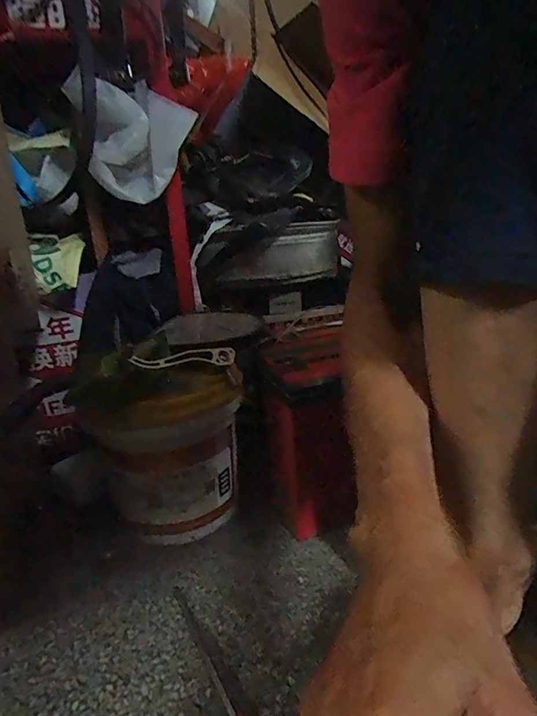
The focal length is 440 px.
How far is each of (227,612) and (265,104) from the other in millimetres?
691

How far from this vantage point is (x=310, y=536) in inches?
18.31

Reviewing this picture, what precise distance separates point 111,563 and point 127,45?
1.741 ft

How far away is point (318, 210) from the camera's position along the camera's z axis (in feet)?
2.030

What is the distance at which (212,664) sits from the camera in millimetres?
343

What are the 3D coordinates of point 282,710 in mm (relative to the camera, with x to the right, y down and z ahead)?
(9, 244, 305)

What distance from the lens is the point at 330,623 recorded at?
0.369 metres

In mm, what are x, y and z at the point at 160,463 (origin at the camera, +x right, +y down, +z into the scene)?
(-108, 105, 438)

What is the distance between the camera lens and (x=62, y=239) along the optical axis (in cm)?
52.0

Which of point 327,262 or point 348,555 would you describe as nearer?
point 348,555

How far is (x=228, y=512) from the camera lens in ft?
1.603

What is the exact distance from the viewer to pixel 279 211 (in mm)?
583

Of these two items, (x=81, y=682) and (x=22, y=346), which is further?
(x=22, y=346)

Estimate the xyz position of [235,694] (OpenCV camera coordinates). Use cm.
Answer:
(-2.4, 24.5, 32.1)

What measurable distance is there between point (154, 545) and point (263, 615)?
14.2cm

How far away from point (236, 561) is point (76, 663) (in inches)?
6.17

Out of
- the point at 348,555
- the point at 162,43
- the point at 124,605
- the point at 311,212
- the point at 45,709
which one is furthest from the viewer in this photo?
the point at 311,212

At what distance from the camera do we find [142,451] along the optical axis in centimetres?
42.9

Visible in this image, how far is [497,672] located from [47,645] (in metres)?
0.366

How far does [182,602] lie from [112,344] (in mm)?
295

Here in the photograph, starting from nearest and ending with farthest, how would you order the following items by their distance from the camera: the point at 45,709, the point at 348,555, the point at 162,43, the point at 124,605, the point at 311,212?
the point at 45,709 < the point at 124,605 < the point at 348,555 < the point at 162,43 < the point at 311,212

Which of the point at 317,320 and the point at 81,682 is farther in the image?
the point at 317,320

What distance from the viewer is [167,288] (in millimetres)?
560
